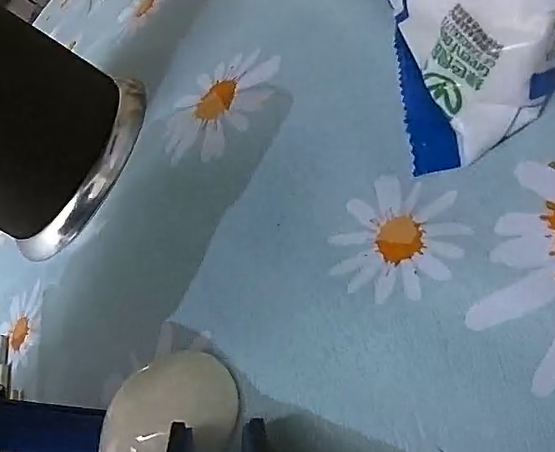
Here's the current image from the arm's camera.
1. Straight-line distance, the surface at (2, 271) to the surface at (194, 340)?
Approx. 203 mm
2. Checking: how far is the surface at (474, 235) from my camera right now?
Approx. 115 mm
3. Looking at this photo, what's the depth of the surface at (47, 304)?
Approx. 231 mm
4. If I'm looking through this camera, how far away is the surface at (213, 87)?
Approx. 222 mm
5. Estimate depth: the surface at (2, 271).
Approx. 293 mm
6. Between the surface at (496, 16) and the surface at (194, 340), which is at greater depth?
The surface at (194, 340)
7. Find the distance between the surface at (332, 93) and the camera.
Approx. 169 mm
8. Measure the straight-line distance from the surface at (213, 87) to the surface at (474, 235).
Approx. 145 mm
